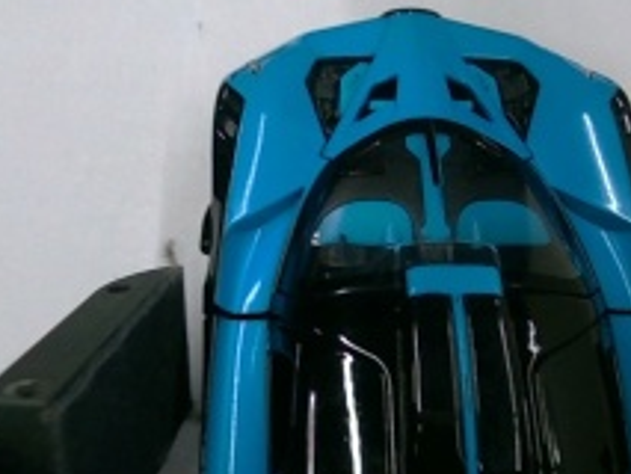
**From the camera, how far is the white table sheet @ <37, 78>?
[1] 134 mm
[2] 81 mm**
[1] 134 mm

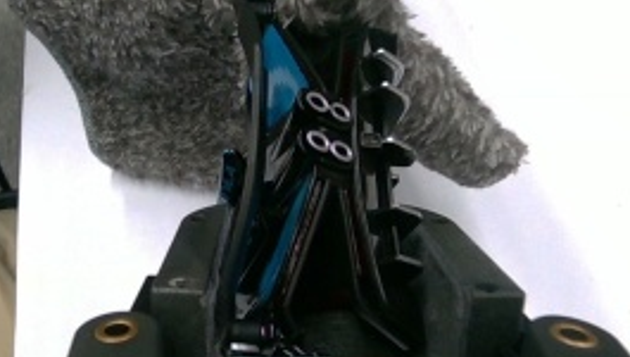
**From the camera, how far is the black-and-blue clip @ <293, 196>?
[1] 82 mm
[2] 39 mm**
[1] 82 mm

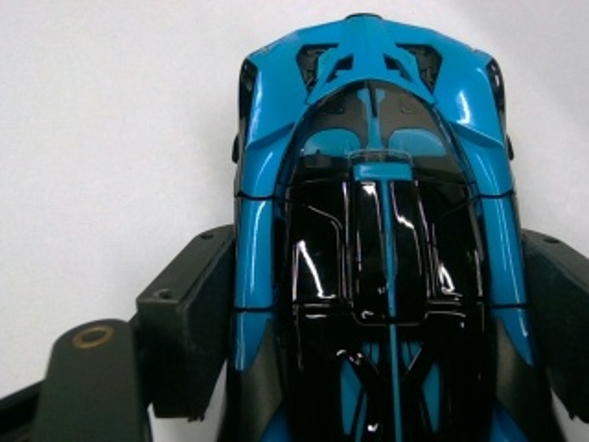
**From the camera, how far is the blue toy car @ <376, 185>?
[1] 71 mm
[2] 110 mm**
[1] 71 mm

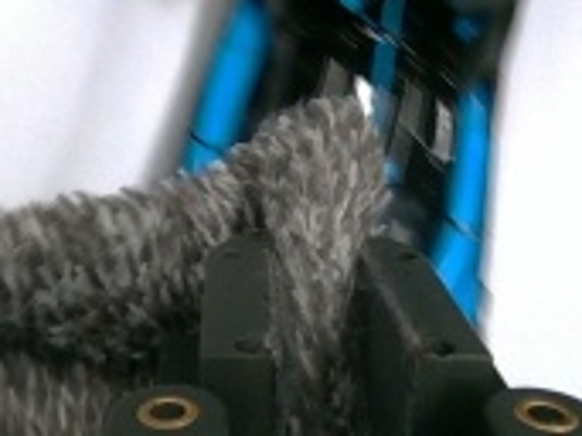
**From the camera, how far is point <522, 345>?
[1] 112 mm
[2] 169 mm**
[2] 169 mm

